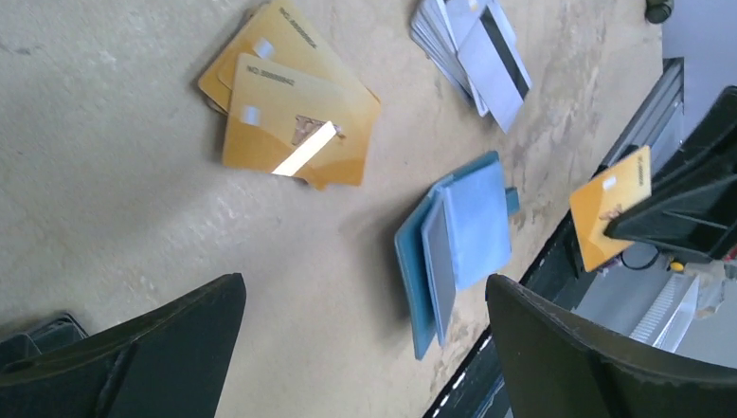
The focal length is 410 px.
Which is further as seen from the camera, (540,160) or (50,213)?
(540,160)

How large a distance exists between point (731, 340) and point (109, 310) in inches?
115.50

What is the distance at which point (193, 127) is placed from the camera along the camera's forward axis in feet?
0.644

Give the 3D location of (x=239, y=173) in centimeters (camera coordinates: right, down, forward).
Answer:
(-6.7, -1.8, 21.4)

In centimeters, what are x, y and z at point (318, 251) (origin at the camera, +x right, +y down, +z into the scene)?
(-3.1, 2.6, 25.3)

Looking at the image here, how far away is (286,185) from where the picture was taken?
0.232 metres

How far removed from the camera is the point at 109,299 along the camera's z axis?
18.6cm

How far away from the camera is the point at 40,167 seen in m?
0.164

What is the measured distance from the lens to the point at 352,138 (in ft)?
0.790

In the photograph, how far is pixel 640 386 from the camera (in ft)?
0.191

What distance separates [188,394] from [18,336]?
0.338 ft

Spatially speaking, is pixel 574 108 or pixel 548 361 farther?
pixel 574 108

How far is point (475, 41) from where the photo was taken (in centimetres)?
28.4

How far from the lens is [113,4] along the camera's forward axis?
16.9 centimetres

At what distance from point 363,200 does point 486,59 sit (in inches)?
5.50

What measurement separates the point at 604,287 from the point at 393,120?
1.553 ft

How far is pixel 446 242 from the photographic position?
30.1 cm

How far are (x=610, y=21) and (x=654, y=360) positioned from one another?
1.629 feet

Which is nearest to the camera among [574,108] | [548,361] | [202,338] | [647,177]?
[548,361]

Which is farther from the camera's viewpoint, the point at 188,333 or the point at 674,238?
the point at 674,238

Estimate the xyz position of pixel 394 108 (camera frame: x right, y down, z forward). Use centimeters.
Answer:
(1.8, -6.7, 27.1)

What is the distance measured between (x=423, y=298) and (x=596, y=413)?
0.676ft

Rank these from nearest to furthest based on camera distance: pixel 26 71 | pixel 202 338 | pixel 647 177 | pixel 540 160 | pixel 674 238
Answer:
pixel 202 338, pixel 26 71, pixel 647 177, pixel 674 238, pixel 540 160
